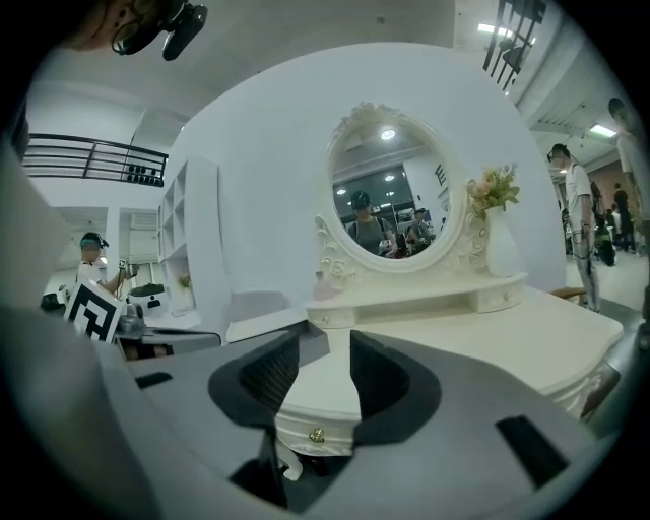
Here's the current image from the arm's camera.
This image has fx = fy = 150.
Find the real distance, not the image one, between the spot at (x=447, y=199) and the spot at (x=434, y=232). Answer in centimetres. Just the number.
13.3
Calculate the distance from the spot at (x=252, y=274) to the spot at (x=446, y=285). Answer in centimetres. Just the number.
90.6
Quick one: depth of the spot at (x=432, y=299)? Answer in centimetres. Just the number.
44.4
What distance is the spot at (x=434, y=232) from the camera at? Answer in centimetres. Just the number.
47.2
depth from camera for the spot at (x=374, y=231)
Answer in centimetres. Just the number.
55.3
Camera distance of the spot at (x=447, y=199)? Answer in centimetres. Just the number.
44.4
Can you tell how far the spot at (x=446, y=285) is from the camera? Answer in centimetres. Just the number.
38.9
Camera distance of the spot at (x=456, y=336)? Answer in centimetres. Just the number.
27.0
